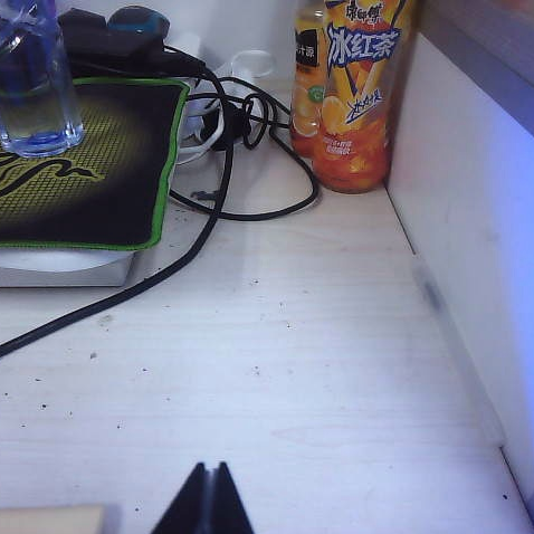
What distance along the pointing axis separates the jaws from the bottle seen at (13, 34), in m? I'd say 0.268 meters.
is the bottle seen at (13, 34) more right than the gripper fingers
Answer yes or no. No
